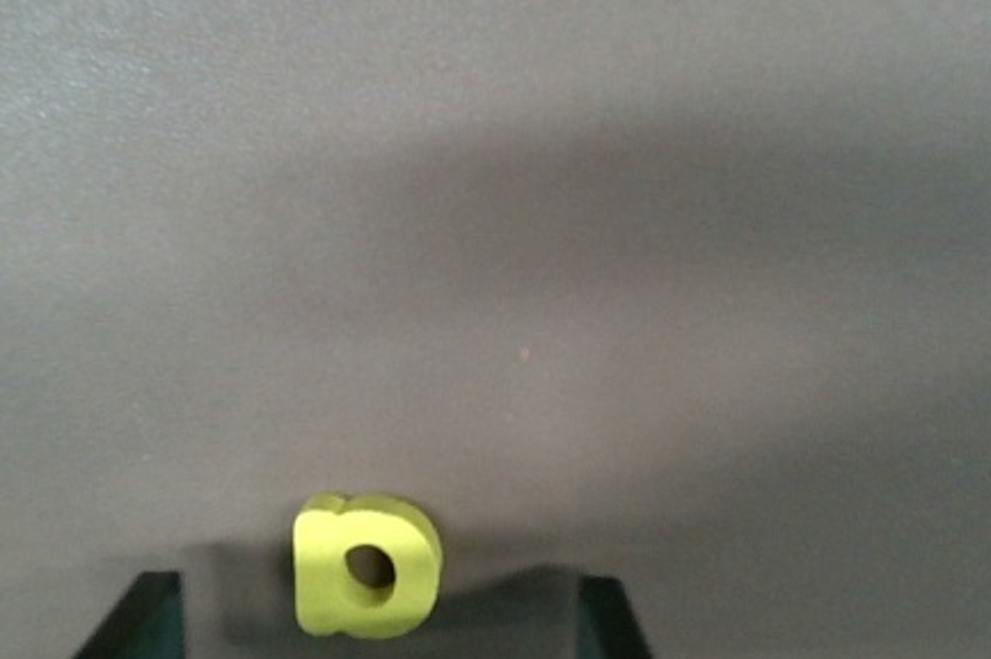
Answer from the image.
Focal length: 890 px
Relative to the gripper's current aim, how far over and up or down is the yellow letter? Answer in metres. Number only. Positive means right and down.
[-0.008, -0.006]
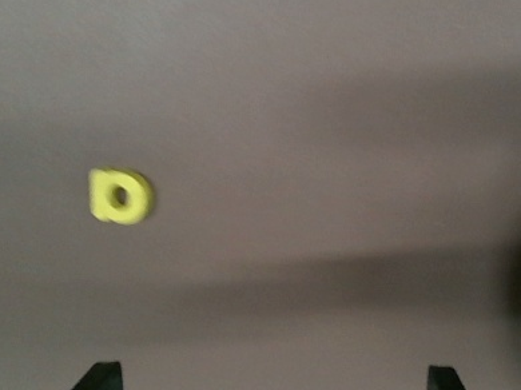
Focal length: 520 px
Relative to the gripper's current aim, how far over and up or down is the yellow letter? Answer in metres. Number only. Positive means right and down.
[-0.079, -0.048]
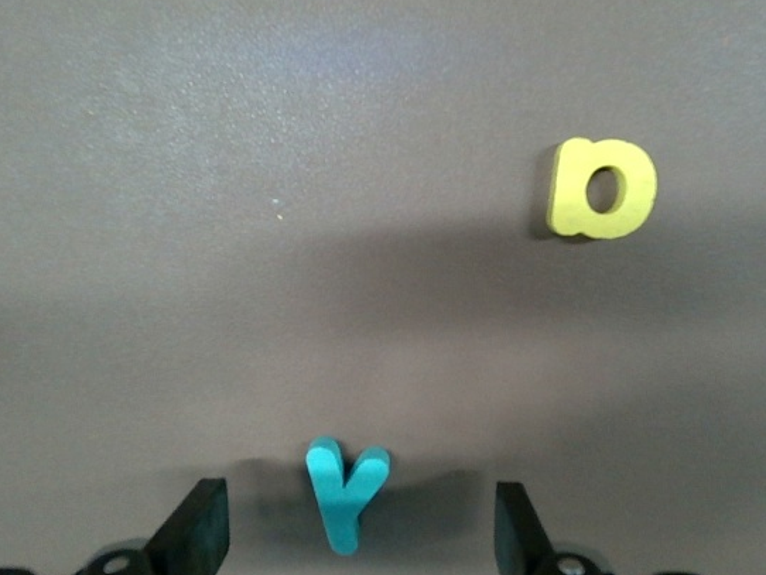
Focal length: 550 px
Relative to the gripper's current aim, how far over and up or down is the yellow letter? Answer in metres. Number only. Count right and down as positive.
[0.055, -0.098]
